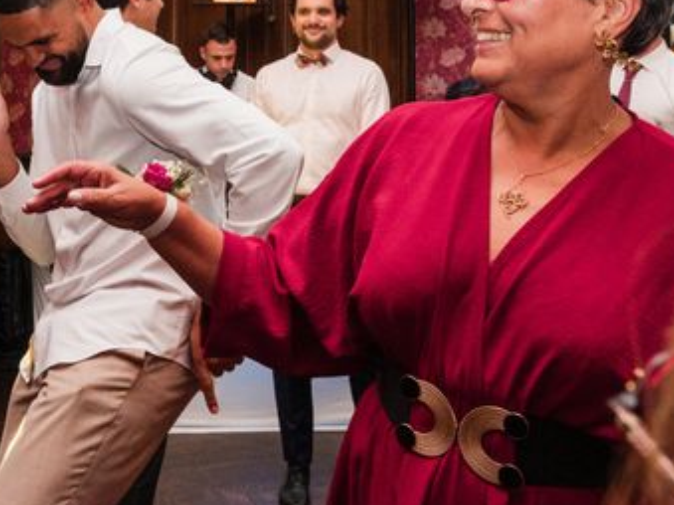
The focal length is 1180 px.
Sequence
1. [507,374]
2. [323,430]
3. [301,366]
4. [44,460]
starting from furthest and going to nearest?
[323,430]
[44,460]
[301,366]
[507,374]

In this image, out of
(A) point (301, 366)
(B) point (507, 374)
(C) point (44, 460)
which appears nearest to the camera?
(B) point (507, 374)

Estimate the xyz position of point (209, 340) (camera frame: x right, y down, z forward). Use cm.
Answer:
(-19, 13, 176)

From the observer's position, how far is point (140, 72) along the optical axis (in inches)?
96.4

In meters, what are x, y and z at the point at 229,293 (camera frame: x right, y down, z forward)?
(-0.16, 0.06, 1.74)

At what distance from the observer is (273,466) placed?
16.4ft

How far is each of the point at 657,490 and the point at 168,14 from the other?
744 cm

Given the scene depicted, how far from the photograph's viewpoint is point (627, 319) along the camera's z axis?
1494 millimetres

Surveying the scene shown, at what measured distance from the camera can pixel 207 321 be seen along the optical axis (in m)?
1.80

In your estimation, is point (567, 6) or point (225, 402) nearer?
point (567, 6)

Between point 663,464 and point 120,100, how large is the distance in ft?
6.82

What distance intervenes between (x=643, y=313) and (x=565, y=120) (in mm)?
325

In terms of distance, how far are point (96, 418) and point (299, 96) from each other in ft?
12.9

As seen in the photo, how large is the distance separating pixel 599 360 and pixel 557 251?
15 centimetres

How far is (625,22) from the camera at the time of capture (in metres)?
1.71

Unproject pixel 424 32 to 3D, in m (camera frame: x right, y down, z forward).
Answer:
(0.52, -1.31, 7.05)

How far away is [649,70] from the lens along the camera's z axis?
412 centimetres

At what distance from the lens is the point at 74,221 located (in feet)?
8.16

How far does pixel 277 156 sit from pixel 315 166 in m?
3.44

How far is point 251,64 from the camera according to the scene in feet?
24.1

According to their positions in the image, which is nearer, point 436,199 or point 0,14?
point 436,199

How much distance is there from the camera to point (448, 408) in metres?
1.58

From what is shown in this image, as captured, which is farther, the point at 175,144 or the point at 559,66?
the point at 175,144
